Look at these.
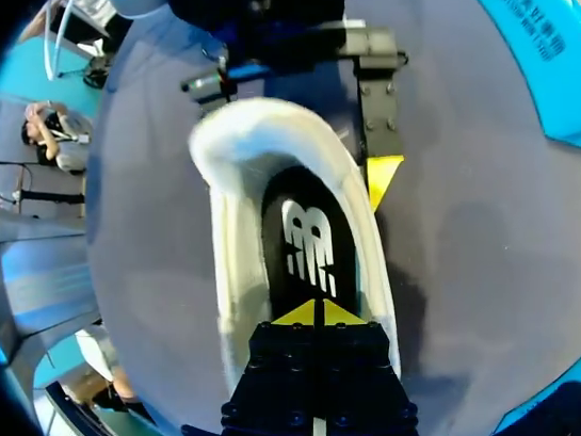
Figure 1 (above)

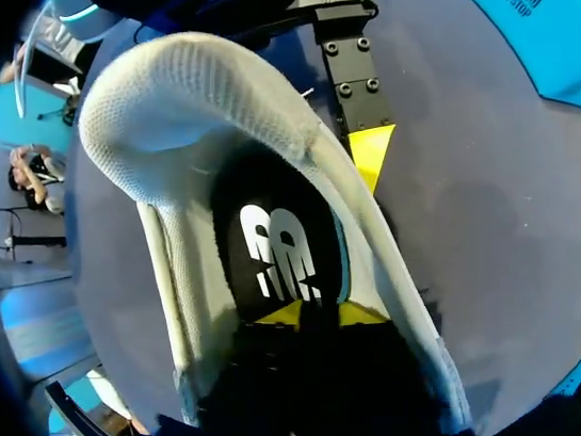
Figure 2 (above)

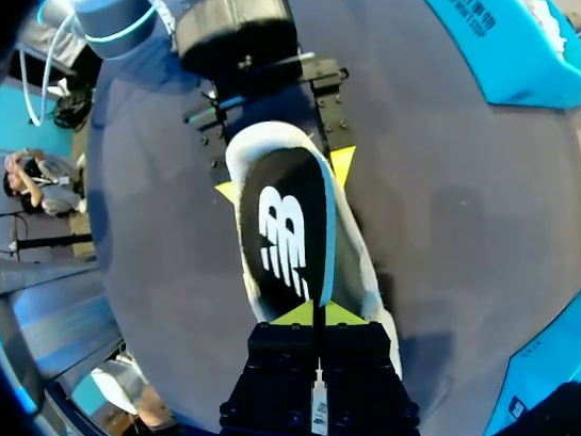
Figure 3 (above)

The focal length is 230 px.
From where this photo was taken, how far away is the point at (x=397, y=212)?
Looks like 0.209 metres.
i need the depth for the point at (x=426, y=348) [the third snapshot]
0.206 metres, roughly.
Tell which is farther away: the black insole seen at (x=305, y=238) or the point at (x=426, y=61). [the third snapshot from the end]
The point at (x=426, y=61) is the farther one.
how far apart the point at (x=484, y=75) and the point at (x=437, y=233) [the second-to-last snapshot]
Just about 0.156 metres.
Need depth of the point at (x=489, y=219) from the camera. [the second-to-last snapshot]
Estimated at 0.111 metres.
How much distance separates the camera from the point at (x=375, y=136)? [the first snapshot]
Around 0.108 metres.
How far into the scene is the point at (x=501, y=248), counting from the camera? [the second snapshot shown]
It's about 0.108 metres away.
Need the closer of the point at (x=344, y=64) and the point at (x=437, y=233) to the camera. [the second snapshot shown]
The point at (x=344, y=64) is in front.
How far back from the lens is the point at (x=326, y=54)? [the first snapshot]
0.093 metres or so.
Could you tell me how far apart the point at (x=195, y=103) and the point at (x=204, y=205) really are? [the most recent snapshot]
Approximately 0.129 metres.
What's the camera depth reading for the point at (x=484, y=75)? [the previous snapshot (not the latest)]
That's 0.109 metres.
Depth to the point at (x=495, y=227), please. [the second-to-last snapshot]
Its depth is about 0.110 metres.
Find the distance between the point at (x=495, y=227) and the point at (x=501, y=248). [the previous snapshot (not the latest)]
0.018 metres or so.
